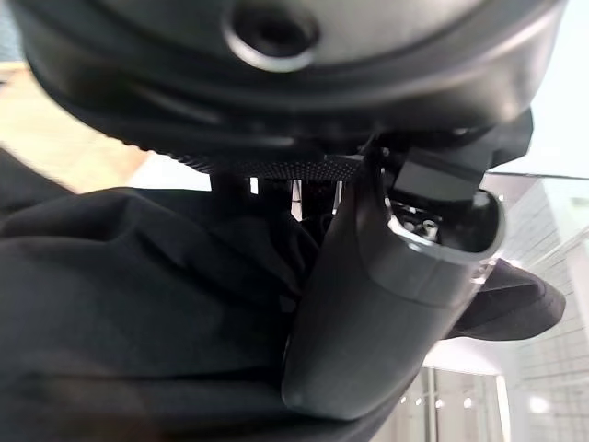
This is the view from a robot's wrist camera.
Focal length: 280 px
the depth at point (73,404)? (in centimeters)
7.6 centimeters
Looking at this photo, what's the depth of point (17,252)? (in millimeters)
93 millimeters
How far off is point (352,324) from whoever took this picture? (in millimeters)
67 millimeters
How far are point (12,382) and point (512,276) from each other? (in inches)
6.9 inches
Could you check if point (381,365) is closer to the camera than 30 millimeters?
no
